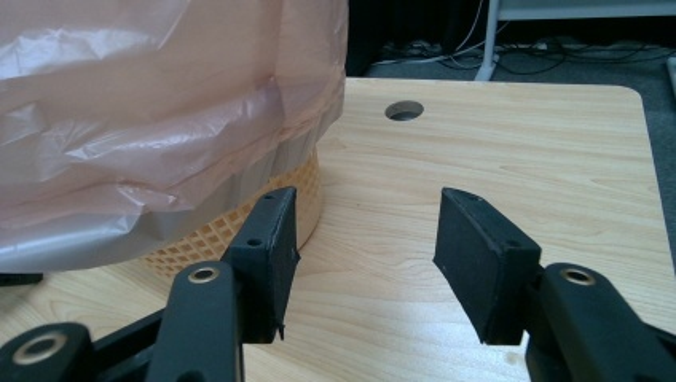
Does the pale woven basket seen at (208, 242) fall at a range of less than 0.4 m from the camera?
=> yes
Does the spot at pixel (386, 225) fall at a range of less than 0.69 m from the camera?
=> yes
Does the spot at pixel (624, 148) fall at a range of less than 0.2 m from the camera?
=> no
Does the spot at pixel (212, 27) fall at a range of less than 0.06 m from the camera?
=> no
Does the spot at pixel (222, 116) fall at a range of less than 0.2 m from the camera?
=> yes
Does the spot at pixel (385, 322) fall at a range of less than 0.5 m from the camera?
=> yes
